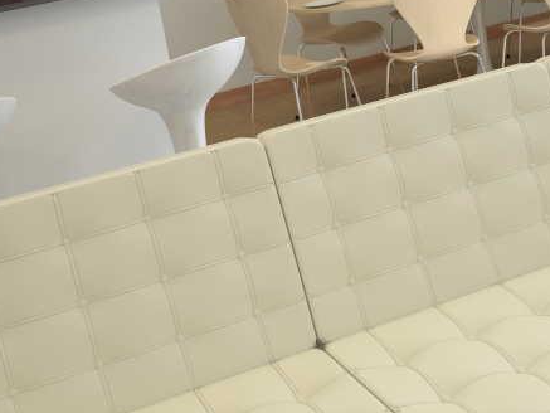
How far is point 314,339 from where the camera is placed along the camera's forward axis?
256 centimetres

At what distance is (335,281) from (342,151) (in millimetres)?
301

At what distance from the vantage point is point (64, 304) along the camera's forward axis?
7.88 feet

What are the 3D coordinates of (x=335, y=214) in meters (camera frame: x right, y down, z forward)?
(0.14, 0.02, 2.59)

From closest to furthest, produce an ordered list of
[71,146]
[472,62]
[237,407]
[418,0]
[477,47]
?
1. [237,407]
2. [71,146]
3. [418,0]
4. [477,47]
5. [472,62]

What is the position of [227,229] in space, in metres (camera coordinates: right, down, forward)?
(-0.11, 0.05, 2.51)

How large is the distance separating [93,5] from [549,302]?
1922 millimetres

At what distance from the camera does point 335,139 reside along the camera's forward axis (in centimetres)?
260

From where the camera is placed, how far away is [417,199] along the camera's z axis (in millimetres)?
2662

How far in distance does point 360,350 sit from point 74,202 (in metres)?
0.71

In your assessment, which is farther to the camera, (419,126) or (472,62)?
(472,62)

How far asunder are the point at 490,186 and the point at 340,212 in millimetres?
399

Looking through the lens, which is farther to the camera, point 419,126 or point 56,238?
point 419,126

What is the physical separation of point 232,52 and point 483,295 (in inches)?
46.8

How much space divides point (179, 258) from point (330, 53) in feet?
17.0

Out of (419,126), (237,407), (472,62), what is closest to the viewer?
(237,407)

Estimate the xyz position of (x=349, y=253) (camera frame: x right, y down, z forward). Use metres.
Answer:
(0.17, 0.11, 2.60)

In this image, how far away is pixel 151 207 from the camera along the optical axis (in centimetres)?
247

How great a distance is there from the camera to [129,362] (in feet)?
7.99

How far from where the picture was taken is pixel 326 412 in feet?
7.50

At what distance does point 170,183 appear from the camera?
247cm

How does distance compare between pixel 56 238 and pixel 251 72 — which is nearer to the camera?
pixel 56 238

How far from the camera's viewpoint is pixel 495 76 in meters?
2.73
